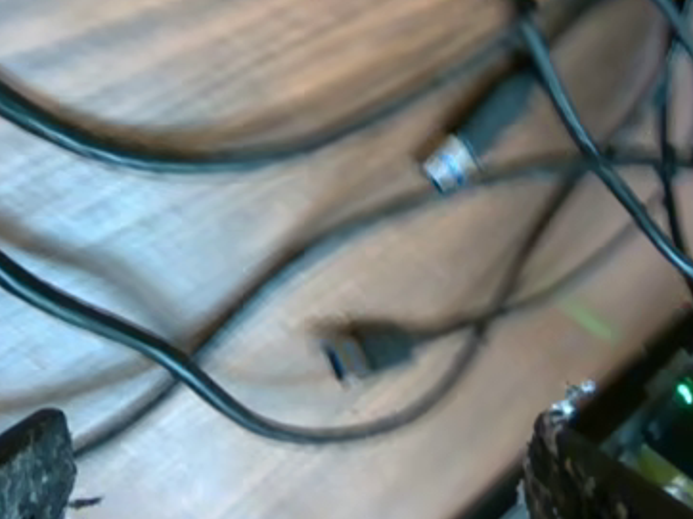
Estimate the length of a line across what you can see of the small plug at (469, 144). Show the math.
Real size ≈ 3.9 cm
Edge pixels: (431, 179), (533, 86)
Apparent size = sqrt((533 - 431)^2 + (179 - 86)^2) = 138 px
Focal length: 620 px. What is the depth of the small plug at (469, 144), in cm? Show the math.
Depth = focal length * real size / apparent size = 620 * 3.9 / 138 = 17.5 cm
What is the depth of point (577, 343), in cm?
34.3
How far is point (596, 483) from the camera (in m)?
0.075
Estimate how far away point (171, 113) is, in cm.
11.6
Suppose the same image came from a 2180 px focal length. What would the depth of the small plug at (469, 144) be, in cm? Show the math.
Depth = focal length * real size / apparent size = 2180 * 3.9 / 138 = 61.6 cm
